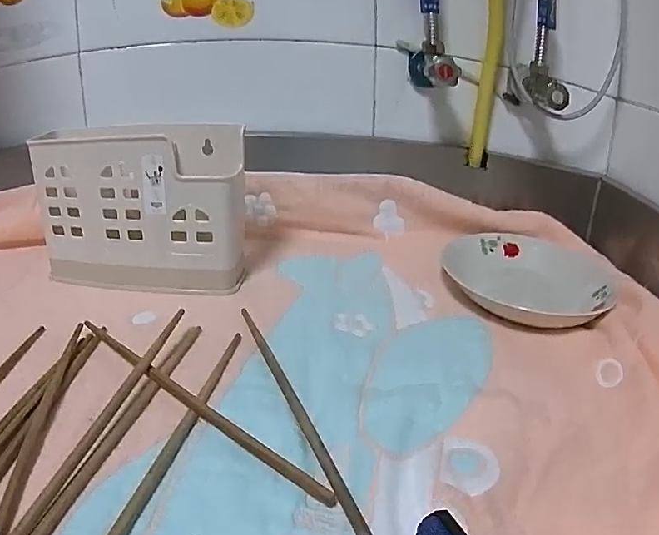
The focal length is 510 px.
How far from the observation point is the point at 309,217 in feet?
1.899

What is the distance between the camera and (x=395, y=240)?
1.915 feet

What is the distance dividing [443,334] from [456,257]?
0.128 meters

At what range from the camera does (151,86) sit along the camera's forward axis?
53.7cm

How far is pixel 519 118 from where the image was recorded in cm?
58.7

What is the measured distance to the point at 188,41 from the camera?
0.523 metres

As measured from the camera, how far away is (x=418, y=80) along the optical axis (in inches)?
21.96

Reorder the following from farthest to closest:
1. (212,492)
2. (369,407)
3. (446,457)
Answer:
(369,407) → (446,457) → (212,492)

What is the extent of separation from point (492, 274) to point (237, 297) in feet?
0.871

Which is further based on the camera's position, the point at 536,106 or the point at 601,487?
the point at 536,106

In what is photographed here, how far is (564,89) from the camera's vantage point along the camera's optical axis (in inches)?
19.40

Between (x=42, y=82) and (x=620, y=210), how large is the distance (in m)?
0.702

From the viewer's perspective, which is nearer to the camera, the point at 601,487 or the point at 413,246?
the point at 601,487

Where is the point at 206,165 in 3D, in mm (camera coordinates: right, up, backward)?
(-108, 95, -455)

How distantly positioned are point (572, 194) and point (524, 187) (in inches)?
2.87

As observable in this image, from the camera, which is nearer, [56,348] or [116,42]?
[56,348]

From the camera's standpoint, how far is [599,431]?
0.310m

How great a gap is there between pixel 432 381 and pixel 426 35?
15.47 inches

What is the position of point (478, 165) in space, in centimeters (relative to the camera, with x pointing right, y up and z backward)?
(18.0, 12.5, -58.6)

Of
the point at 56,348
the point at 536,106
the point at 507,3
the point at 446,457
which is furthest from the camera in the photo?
the point at 536,106

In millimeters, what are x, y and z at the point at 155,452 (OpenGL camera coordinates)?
(-97, -104, -264)

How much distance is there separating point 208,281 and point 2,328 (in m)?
0.186

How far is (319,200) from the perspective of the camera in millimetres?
573
